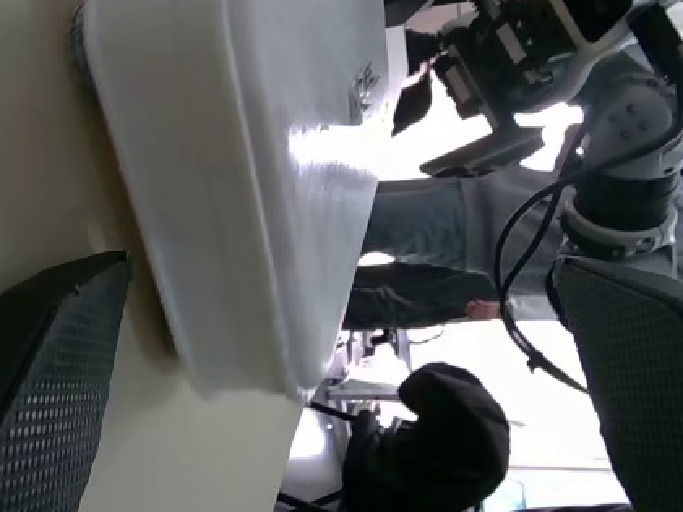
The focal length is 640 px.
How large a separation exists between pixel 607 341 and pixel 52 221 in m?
0.079

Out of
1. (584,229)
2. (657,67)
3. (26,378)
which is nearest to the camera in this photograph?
(26,378)

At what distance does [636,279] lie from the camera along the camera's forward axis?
0.085 m

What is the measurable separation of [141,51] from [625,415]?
0.256 feet

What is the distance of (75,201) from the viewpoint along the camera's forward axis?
93 millimetres

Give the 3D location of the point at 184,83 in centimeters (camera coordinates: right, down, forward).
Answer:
(-2.1, -2.3, 8.1)

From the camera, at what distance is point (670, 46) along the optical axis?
267mm

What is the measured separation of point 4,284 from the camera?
8.3 cm

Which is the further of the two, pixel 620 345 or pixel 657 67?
pixel 657 67

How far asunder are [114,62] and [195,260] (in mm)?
31

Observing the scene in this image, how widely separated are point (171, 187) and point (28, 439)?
0.040m

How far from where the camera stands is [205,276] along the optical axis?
0.323ft

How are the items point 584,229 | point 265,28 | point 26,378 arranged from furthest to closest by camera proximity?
point 584,229 > point 265,28 > point 26,378

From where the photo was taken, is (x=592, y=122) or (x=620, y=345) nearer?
(x=620, y=345)

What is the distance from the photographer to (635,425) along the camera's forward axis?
83 millimetres

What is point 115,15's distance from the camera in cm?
8.1

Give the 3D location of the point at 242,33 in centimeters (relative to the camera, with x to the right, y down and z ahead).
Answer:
(-1.3, -2.9, 8.0)

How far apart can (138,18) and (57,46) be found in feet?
0.058

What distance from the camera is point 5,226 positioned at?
0.271 feet

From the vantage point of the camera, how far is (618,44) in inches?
10.82

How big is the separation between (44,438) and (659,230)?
0.392 m

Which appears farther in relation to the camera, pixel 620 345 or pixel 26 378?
pixel 620 345

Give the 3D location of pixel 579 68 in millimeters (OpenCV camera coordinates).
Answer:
(104, -83, 284)
